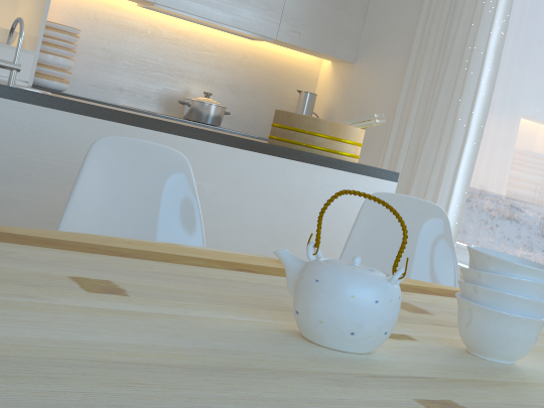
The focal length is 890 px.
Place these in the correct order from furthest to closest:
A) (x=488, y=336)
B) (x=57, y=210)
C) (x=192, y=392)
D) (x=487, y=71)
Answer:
1. (x=487, y=71)
2. (x=57, y=210)
3. (x=488, y=336)
4. (x=192, y=392)

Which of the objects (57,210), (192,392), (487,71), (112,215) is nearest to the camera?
(192,392)

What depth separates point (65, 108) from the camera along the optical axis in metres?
2.83

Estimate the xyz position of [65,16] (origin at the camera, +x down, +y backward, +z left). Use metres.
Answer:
(-1.07, -5.16, 1.17)

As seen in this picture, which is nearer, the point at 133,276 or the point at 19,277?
the point at 19,277

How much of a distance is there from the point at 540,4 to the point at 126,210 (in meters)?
3.07

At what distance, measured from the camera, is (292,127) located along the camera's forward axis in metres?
3.47

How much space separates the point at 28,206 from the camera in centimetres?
283

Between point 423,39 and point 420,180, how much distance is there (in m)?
0.86

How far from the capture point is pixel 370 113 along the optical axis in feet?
18.0

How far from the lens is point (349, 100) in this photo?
570 centimetres

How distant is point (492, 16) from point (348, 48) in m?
1.25

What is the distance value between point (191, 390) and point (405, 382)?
1.06ft

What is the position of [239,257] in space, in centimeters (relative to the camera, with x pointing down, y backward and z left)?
(11, -184, 7)

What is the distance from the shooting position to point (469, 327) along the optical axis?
1.34 m

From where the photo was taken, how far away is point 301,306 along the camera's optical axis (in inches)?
47.1

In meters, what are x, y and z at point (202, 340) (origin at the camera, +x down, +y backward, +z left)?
(0.16, -1.09, 0.08)

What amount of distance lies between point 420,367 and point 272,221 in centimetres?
209

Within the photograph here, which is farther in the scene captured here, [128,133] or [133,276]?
[128,133]

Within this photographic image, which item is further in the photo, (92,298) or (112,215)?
(112,215)

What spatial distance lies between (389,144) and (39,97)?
8.97 feet

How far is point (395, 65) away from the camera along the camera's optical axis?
534 cm

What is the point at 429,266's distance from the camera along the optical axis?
258 centimetres
